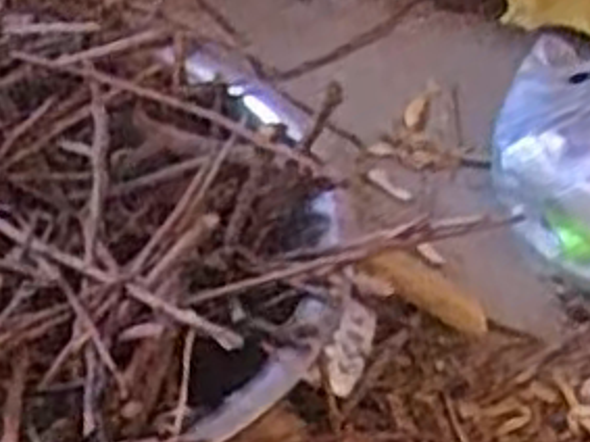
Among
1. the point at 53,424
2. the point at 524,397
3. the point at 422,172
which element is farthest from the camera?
the point at 422,172

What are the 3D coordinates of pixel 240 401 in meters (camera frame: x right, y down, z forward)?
(-0.027, 0.090, 0.654)

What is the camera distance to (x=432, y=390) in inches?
33.33

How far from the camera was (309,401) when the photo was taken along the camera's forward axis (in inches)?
31.32

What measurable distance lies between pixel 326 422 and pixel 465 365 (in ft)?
0.395

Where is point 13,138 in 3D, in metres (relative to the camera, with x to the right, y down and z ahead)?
(-0.156, -0.046, 0.724)

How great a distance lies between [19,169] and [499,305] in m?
0.349

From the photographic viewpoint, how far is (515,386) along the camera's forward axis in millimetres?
864

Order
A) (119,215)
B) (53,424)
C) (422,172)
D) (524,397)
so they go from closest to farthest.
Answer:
(53,424) → (119,215) → (524,397) → (422,172)

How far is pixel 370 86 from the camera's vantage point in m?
0.990

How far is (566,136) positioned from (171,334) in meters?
0.349

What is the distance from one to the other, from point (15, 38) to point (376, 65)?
35.6 cm

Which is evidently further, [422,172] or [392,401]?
[422,172]

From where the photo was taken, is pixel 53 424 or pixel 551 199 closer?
pixel 53 424

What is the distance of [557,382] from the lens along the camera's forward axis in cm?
87.1

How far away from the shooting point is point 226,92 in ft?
2.701

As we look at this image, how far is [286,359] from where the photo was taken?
2.217ft

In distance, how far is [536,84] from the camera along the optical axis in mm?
896

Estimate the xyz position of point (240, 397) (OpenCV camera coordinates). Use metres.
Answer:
(-0.027, 0.089, 0.657)

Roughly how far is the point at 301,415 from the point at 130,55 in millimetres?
247

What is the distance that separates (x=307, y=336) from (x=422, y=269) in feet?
0.750

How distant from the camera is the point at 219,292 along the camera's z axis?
2.274ft
